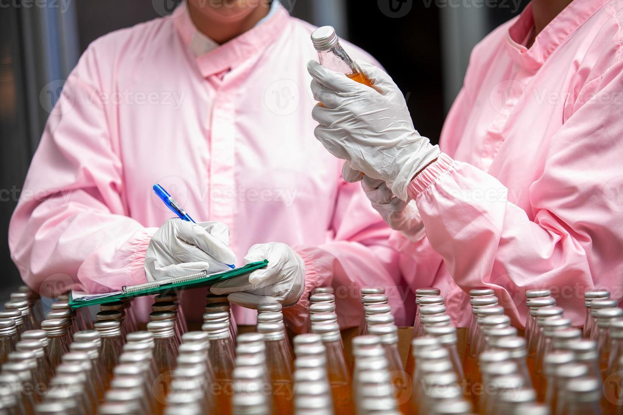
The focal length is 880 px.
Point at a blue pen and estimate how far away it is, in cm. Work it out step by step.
Pixel: (174, 206)
Edges: (154, 185), (233, 267)
Span in pixels = sqrt((233 - 154)^2 + (267 - 185)^2) = 114 px
True span: about 15.3 cm
Depth = focal length * true span / span in pixels = 880 * 15.3 / 114 = 118.1 cm
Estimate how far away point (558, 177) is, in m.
1.092
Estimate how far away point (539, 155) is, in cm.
116.4
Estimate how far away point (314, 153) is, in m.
1.362
